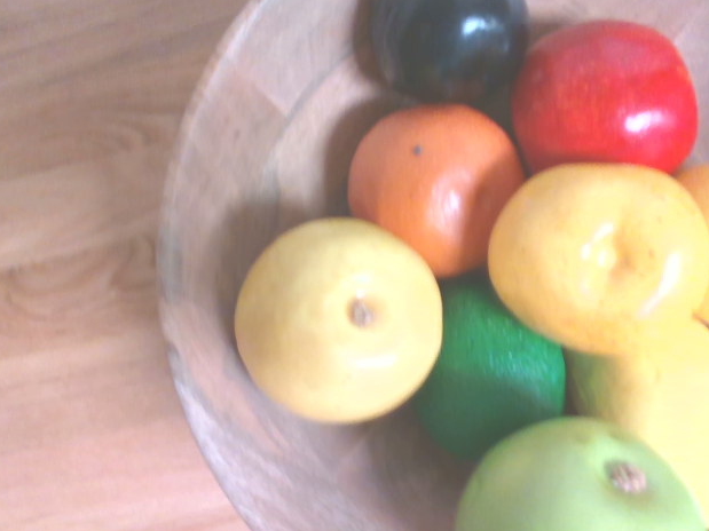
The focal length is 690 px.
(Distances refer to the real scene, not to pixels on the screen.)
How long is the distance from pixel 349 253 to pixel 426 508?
0.119 metres

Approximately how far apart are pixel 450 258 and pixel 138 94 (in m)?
0.199

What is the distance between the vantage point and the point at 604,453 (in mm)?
233

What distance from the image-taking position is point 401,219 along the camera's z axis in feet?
0.884

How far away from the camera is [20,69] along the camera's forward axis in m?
0.377

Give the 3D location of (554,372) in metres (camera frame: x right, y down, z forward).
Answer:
(0.079, 0.042, 0.276)

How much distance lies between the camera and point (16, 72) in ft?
1.239

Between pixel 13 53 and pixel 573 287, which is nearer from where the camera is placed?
pixel 573 287

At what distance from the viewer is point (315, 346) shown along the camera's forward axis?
23.6 centimetres

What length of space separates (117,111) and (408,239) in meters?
0.191

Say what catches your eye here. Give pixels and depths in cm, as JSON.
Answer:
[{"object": "orange fruit", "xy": [438, 189], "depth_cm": 26.4}, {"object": "dark fruit", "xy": [449, 37], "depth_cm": 25.8}, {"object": "red apple", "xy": [606, 97], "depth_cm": 25.2}]

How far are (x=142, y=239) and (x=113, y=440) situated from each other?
0.344 feet

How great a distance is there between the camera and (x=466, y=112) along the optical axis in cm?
27.7

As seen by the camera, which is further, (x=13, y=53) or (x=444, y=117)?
(x=13, y=53)

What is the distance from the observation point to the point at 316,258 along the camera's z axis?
0.242 m

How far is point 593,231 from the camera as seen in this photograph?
0.236 metres

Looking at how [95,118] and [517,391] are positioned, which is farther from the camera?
[95,118]

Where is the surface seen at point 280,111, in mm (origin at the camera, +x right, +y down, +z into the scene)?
(-31, -64, 289)
